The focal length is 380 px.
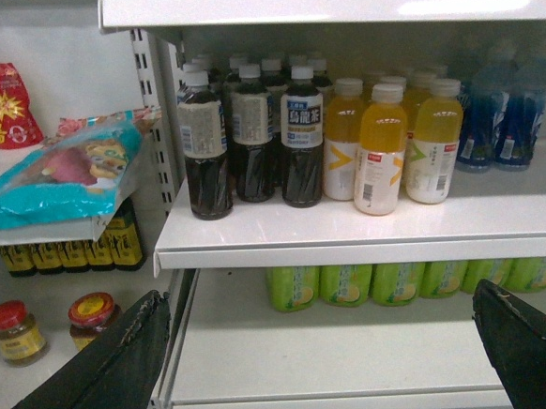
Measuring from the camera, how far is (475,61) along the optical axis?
2.276 feet

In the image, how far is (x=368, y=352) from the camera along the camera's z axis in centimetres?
66.4

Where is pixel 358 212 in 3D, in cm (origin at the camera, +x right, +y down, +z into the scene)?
(13.1, 1.2, 57.8)

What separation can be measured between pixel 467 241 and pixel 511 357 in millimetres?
479

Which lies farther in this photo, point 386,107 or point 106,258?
point 106,258

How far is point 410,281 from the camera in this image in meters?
0.723

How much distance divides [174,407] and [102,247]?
0.404 meters

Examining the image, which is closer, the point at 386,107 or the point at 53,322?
the point at 386,107

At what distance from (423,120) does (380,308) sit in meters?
0.390

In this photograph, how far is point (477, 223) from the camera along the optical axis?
543 mm

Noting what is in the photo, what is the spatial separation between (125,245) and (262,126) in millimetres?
469

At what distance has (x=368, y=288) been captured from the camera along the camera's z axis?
2.420 ft

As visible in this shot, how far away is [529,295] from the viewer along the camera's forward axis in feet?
2.506

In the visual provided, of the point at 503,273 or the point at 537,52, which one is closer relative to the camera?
the point at 537,52

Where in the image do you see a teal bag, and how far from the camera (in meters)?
(61,173), 0.509 meters

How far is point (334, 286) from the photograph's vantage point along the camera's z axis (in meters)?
0.730

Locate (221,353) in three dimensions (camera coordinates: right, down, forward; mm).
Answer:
(-92, 267, 675)

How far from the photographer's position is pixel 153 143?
80.8cm
